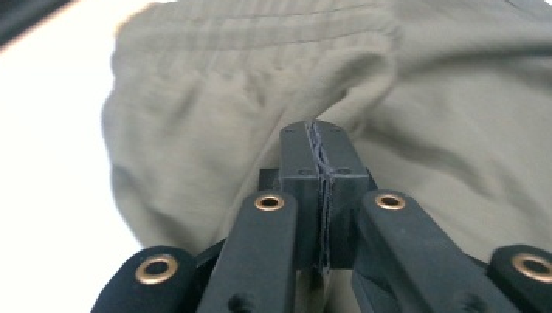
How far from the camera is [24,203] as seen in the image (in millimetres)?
204

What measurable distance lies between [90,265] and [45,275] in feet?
0.079

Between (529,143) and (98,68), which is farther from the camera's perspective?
(98,68)

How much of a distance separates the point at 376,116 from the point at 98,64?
0.214 metres

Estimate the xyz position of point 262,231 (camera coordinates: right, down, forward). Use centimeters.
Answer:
(-0.3, 1.6, 6.9)

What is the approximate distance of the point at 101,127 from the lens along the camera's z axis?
229mm

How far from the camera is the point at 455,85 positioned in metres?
0.212

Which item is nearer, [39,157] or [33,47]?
[39,157]

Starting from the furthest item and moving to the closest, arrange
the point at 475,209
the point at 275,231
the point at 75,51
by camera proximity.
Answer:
the point at 75,51 → the point at 475,209 → the point at 275,231

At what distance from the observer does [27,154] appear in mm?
224

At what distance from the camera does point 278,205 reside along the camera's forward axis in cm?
7.9

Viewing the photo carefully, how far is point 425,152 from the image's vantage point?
0.185m

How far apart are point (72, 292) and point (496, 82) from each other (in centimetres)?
27.5

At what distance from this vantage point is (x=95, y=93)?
0.248 m

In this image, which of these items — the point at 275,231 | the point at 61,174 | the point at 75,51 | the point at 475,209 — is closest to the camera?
the point at 275,231

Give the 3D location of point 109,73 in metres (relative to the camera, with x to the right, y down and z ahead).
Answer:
(-0.126, -0.063, 0.259)

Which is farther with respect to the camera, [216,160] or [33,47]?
[33,47]

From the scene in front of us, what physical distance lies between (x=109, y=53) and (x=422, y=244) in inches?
11.09

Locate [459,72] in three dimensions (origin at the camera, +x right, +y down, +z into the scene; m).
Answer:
(0.121, -0.055, 0.218)

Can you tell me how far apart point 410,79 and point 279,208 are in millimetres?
172

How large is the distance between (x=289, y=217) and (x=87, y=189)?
0.576ft

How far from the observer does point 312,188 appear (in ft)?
0.289

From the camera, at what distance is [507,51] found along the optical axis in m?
0.216
